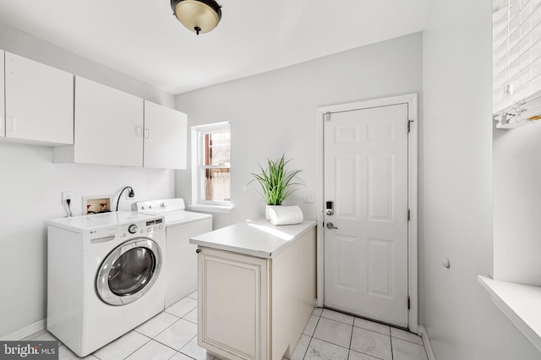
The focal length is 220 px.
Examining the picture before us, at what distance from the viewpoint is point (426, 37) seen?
176 centimetres

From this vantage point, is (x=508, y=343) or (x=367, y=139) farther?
(x=367, y=139)

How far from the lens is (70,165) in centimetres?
219

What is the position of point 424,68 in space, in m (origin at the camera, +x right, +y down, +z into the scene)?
(1.29, -0.94, 1.82)

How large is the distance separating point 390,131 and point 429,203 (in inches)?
27.8

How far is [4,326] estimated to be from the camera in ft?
5.79

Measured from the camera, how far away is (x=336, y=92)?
224 centimetres

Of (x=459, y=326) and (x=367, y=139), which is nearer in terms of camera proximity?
(x=459, y=326)

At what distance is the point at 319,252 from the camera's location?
88.6 inches

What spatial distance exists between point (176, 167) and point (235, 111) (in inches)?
43.2

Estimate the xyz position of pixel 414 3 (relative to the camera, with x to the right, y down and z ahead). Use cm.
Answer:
(106, -129, 159)

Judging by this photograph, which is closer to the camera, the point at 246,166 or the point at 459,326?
the point at 459,326

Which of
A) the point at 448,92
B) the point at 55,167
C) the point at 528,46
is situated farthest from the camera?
the point at 55,167

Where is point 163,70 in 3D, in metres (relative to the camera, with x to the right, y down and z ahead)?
(-1.28, -1.31, 2.61)

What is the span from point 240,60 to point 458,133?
2093 millimetres

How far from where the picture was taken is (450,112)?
3.94ft

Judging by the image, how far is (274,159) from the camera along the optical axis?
255cm

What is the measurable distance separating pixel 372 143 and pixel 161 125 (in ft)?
7.95

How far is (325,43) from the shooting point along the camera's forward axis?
2074 mm

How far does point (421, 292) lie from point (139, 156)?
311 cm

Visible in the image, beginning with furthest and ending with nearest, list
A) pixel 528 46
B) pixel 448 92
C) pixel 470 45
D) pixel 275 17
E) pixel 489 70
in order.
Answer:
pixel 275 17
pixel 448 92
pixel 470 45
pixel 489 70
pixel 528 46

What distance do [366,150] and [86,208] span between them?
2.91 metres

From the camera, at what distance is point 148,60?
238 cm
